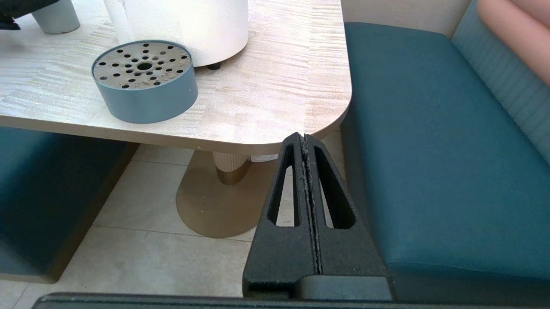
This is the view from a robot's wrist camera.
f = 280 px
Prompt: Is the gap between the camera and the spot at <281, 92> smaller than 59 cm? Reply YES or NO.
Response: YES

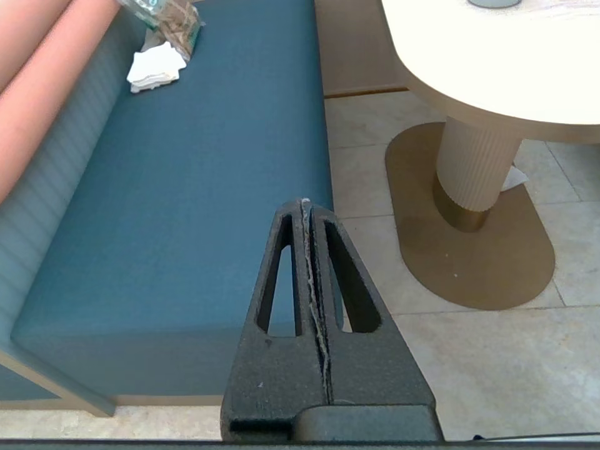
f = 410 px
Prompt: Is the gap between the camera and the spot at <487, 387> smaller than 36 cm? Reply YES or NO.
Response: NO

